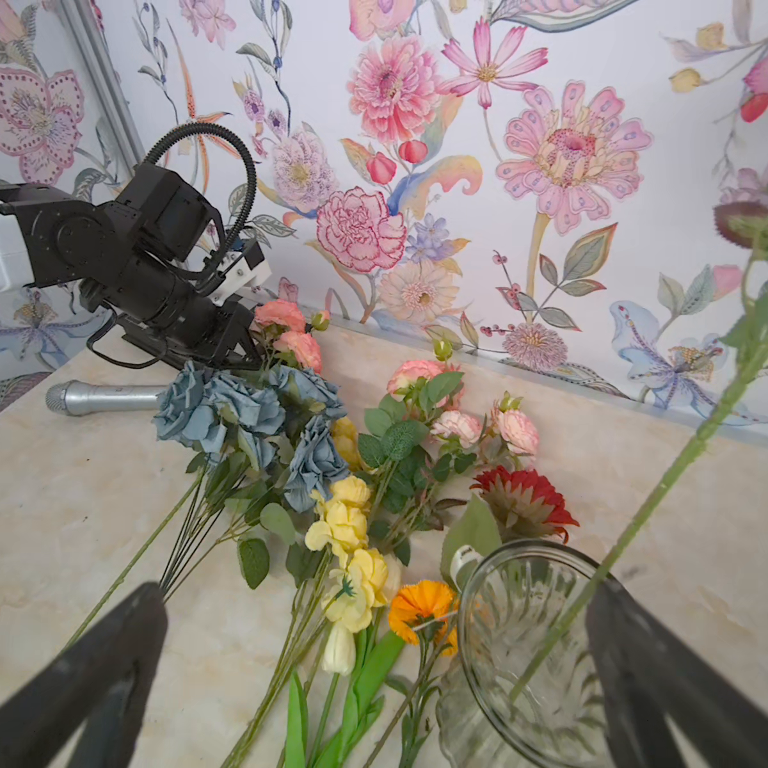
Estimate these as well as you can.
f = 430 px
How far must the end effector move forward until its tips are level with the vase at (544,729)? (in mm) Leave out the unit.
54
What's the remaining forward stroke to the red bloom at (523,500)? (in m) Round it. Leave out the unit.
0.27
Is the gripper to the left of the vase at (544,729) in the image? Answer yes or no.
yes
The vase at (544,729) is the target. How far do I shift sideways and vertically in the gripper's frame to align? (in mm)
right: 84, down: 157
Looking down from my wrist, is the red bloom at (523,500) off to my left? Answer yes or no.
no
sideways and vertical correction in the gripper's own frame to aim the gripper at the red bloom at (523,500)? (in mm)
right: 149, down: 218
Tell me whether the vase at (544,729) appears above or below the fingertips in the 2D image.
below
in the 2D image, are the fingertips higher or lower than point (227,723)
higher
